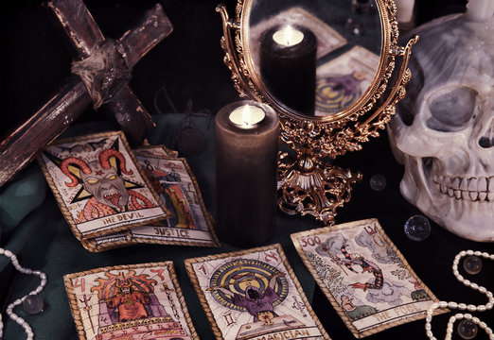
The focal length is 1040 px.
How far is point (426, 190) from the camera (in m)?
0.870
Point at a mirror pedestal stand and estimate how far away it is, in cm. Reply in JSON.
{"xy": [313, 186], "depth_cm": 88.8}
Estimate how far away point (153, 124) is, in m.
0.954
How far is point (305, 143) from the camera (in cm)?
86.2
